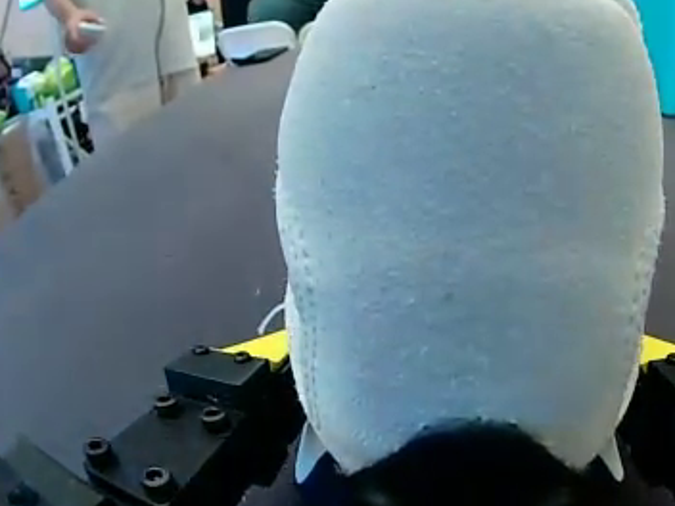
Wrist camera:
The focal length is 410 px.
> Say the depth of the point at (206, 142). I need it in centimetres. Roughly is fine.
I'd estimate 38 centimetres.
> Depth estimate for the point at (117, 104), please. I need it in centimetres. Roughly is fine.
81 centimetres from the camera.
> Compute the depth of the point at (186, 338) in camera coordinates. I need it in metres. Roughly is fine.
The camera is 0.17 metres from the point at (186, 338).
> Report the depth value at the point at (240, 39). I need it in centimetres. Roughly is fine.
That's 161 centimetres.
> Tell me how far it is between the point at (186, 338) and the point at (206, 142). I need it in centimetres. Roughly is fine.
Roughly 26 centimetres.
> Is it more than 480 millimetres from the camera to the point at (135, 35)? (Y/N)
Y
